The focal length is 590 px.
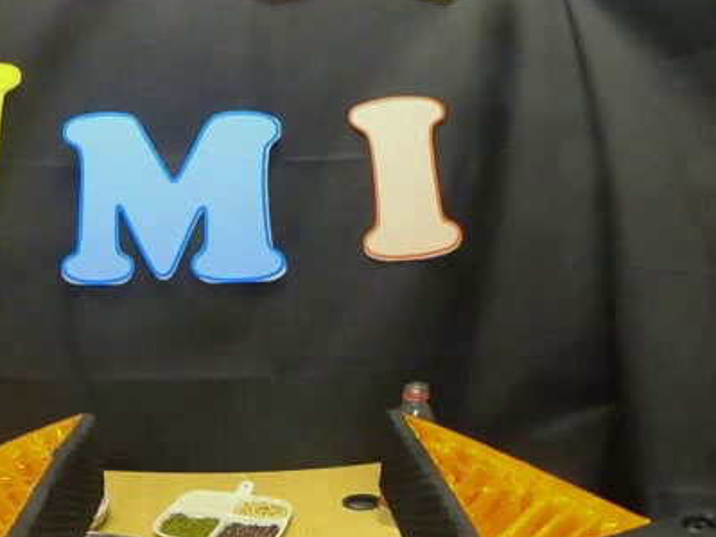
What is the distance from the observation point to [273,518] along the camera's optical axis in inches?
27.37

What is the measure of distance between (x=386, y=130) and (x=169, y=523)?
0.78 meters

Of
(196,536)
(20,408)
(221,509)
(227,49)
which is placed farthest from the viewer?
(227,49)

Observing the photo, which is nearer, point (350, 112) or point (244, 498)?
point (244, 498)

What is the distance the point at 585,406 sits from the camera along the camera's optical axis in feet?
3.29

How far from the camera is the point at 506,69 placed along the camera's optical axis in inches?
41.48

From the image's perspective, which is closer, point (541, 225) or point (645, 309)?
point (645, 309)

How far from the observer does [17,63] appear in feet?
2.71

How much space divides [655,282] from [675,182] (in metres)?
0.18

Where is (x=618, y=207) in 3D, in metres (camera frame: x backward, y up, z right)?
(-0.905, 0.099, 0.444)

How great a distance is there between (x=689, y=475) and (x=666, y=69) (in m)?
0.72

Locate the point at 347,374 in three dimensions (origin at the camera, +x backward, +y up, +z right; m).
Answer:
(-0.955, -0.202, -0.013)

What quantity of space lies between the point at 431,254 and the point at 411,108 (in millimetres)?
292

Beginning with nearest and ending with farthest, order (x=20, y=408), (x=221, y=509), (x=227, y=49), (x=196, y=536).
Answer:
(x=196, y=536) < (x=221, y=509) < (x=20, y=408) < (x=227, y=49)

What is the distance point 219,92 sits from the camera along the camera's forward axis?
36.26 inches

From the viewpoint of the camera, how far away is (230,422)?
90.7 centimetres

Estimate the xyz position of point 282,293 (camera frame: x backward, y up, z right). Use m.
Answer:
(-0.933, -0.048, -0.121)

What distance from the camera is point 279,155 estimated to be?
0.94 m

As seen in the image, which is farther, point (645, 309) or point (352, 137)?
point (352, 137)

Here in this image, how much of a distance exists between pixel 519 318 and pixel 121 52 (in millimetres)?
887

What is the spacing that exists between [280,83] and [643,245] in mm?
688

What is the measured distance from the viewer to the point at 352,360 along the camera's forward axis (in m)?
0.96

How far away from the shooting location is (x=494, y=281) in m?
1.02
